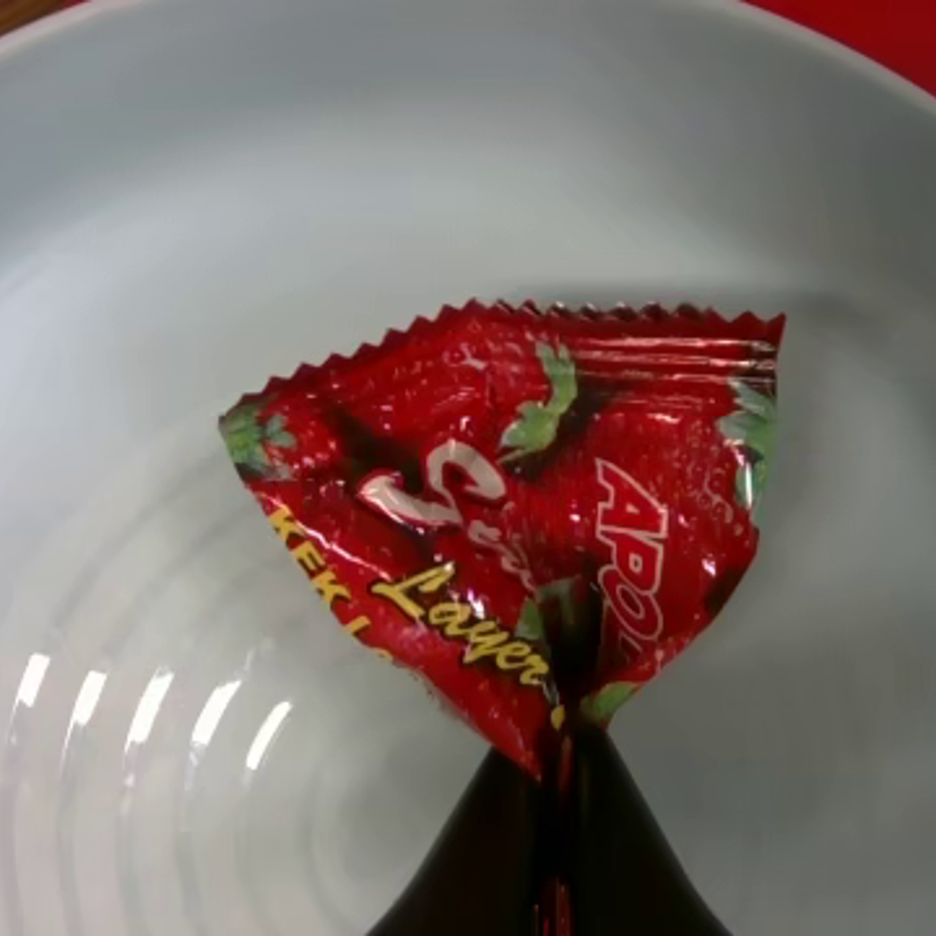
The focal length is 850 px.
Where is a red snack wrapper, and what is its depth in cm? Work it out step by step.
Position in the image: (503, 469)
Edges: (344, 624), (725, 317)
Apparent size = sqrt((725 - 344)^2 + (624 - 317)^2) = 489 px
True size ≈ 5.3 cm
Depth = focal length * true size / apparent size = 850 * 5.3 / 489 = 9.2 cm
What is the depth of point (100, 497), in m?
0.094
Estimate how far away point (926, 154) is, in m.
0.082
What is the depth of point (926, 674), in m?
0.095
